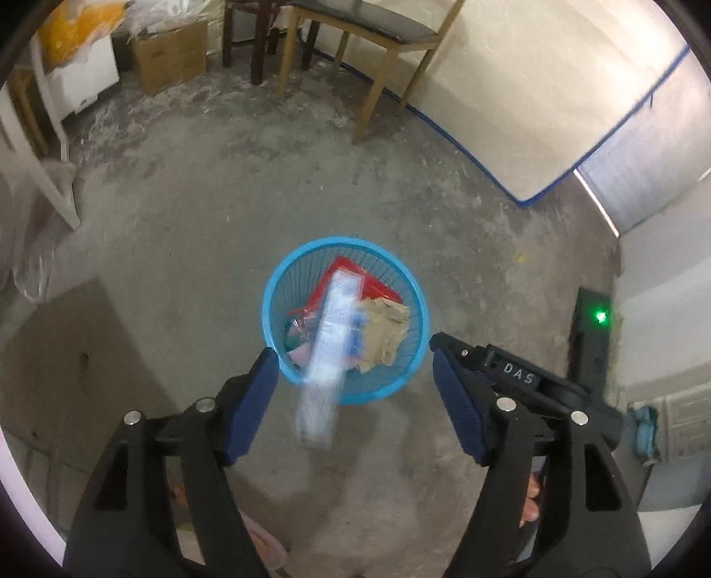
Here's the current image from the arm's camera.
> Check whether the distance from the camera to point (428, 190) is below 39cm. Write 1 for yes and 0 for no.
0
> Point (380, 463) is how far from point (226, 333) in cm? Just the number.
44.2
> How far do you reckon point (290, 186) is from point (459, 234) in cm? Just the number.
52.3
> How distant is point (428, 190) from point (199, 145) in cm? Just the number.
74.7
